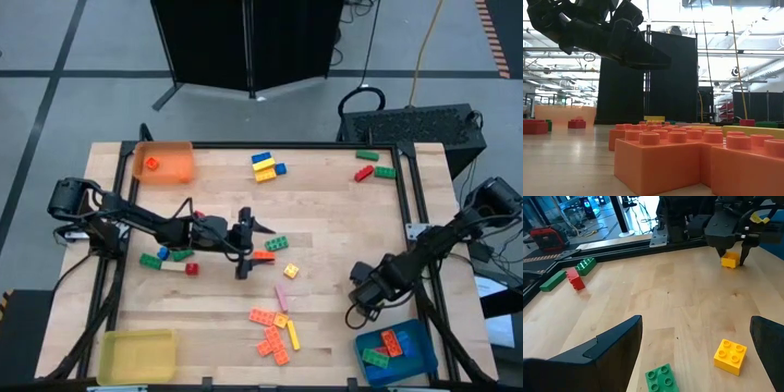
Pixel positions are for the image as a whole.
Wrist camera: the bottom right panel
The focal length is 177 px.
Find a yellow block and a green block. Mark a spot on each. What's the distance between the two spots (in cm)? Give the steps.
Yellow block: at (729, 355), depth ≈ 21.3 cm
Green block: at (662, 378), depth ≈ 20.3 cm
Difference in the image plane ≈ 8.4 cm
Depth difference = 21.3 - 20.3 = 1.0 cm
Distance = sqrt(difference in the image plane^2 + depth difference^2) = sqrt(8.4^2 + 1.0^2) = 8.5 cm
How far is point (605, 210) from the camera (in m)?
4.936
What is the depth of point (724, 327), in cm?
27.0
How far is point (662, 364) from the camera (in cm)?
23.8
